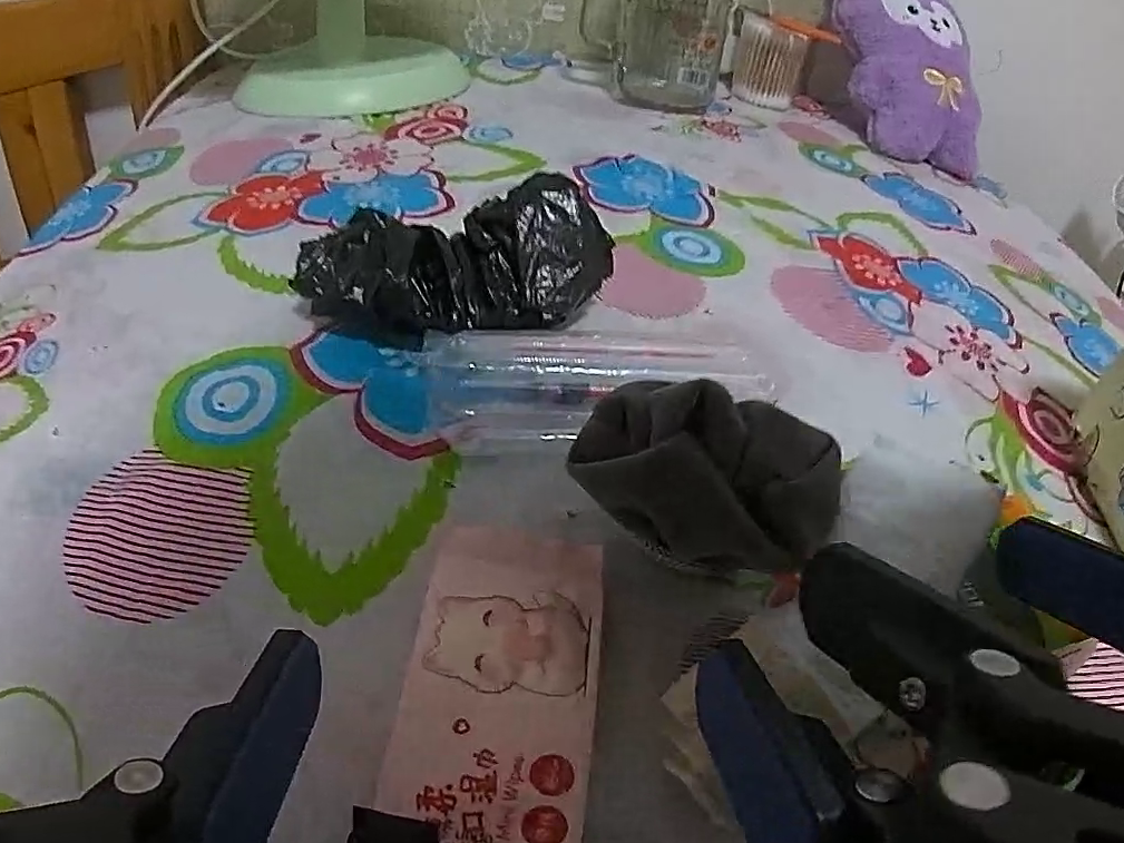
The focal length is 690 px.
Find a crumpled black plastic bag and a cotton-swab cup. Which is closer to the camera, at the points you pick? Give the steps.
Crumpled black plastic bag: pixel (462, 266), depth ~ 21.7 cm
Cotton-swab cup: pixel (770, 58), depth ~ 46.1 cm
Comparison: 21.7 < 46.1
Closer to the camera: crumpled black plastic bag
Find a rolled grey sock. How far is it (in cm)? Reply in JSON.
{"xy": [706, 477], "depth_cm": 12.9}
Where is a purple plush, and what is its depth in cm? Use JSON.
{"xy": [915, 64], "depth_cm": 41.0}
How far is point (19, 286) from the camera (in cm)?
24.8
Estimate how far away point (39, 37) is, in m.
0.420
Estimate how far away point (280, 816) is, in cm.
12.1
